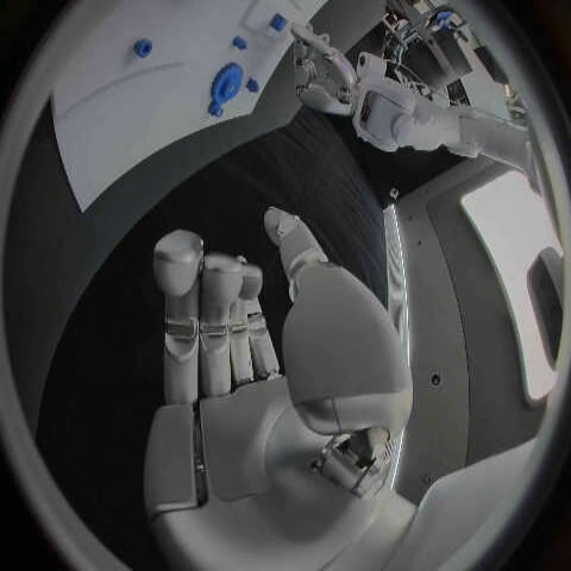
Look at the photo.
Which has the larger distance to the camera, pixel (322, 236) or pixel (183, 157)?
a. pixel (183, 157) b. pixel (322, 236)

b. pixel (322, 236)

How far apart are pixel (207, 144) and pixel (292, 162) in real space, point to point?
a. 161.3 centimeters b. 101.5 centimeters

b. 101.5 centimeters

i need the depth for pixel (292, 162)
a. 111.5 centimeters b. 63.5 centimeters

a. 111.5 centimeters

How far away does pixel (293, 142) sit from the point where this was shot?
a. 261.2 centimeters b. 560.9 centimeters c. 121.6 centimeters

c. 121.6 centimeters

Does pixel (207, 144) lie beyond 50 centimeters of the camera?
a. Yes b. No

b. No

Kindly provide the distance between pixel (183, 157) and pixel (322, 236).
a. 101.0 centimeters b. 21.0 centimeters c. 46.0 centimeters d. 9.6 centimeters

a. 101.0 centimeters

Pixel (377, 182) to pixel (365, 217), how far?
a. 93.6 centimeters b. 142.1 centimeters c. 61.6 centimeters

b. 142.1 centimeters

